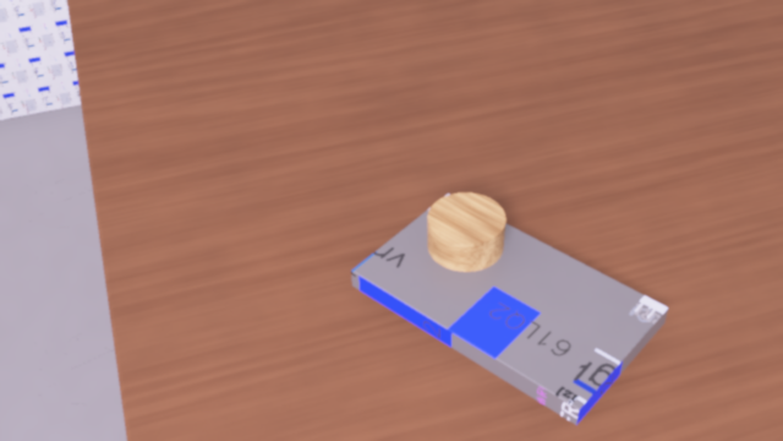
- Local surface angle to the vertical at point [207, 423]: 90°
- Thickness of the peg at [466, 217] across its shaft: 4.0 cm
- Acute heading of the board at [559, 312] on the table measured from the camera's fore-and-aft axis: 48°
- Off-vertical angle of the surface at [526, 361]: 90°
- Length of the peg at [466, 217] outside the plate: 1.9 cm
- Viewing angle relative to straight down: 49°
